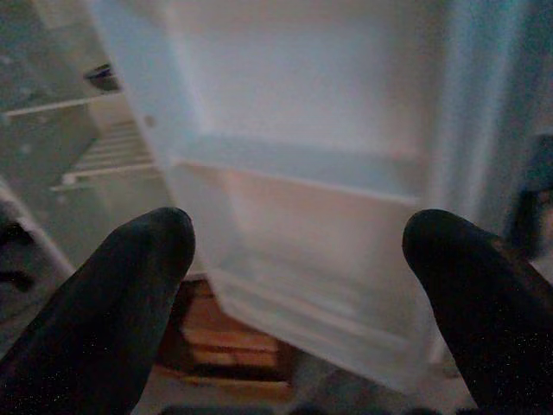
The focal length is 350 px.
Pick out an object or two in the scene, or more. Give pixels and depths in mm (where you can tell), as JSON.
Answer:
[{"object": "door shelves", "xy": [295, 169], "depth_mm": 381}, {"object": "dark round container", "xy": [102, 79]}]

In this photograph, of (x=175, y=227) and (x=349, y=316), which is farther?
(x=349, y=316)

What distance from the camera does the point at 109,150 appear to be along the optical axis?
0.816m

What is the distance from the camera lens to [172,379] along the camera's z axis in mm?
871

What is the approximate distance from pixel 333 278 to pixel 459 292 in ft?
1.534

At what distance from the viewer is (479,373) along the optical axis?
7.1 cm

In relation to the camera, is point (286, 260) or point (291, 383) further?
point (291, 383)

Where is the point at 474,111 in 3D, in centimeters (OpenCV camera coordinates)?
(13.7, -6.6, 24.2)

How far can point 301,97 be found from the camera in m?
0.355

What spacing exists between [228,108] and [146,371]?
379 millimetres

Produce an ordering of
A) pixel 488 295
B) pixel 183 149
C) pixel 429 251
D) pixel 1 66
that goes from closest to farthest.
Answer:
pixel 488 295 → pixel 429 251 → pixel 183 149 → pixel 1 66

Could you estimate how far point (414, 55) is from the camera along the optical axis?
0.263 meters

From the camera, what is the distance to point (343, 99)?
32.9 cm

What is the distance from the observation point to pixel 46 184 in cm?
73.7

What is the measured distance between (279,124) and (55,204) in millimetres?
614

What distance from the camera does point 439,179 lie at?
0.924ft

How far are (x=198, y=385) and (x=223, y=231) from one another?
1.665 feet

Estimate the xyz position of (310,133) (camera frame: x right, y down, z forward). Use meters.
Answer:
(0.035, -0.078, 0.377)
